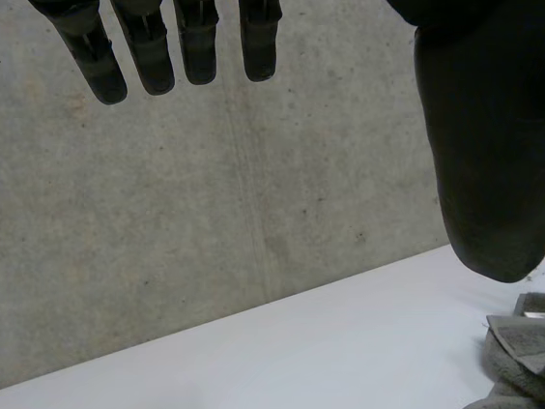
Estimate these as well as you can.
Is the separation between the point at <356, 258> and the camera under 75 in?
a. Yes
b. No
a
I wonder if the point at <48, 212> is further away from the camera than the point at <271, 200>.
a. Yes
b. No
b
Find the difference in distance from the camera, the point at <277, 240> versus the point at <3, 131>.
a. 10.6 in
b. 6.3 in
b
